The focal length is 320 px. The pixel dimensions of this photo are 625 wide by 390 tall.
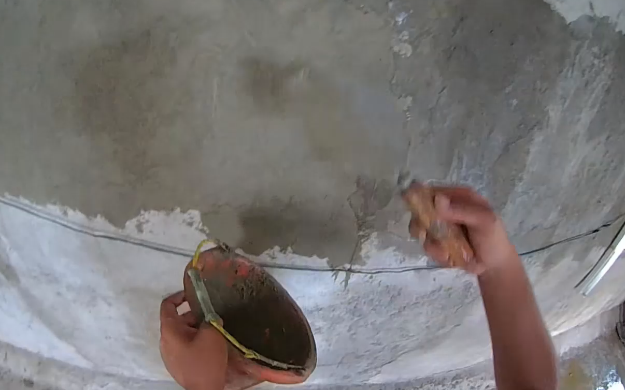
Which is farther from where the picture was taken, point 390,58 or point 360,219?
point 360,219

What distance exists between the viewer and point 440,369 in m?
1.432

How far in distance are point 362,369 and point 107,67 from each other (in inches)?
56.50

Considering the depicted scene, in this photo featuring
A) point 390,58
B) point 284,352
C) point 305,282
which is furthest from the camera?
point 305,282

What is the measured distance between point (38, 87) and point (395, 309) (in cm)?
108.4

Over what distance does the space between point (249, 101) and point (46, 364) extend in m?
1.794

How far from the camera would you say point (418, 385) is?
1.419m

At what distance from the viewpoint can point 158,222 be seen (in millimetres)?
640

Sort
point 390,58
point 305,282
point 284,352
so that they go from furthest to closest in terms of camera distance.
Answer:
point 305,282
point 284,352
point 390,58

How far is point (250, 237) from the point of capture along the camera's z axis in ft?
2.267

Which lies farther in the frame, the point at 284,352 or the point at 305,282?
the point at 305,282

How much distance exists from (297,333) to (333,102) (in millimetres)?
452

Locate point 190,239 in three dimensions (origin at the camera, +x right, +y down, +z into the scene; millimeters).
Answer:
(-269, 99, 668)

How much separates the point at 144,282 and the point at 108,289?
0.469 feet

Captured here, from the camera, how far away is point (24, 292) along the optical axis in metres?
0.742

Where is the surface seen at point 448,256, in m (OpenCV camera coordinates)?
(0.159, 0.071, 0.344)

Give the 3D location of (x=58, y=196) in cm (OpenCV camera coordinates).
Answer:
(-57.9, 0.2, 56.3)

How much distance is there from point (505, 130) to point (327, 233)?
0.452 m

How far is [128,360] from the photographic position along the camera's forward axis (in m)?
1.098

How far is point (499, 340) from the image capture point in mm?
341

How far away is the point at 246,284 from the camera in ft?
2.107

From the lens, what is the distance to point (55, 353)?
41.62 inches
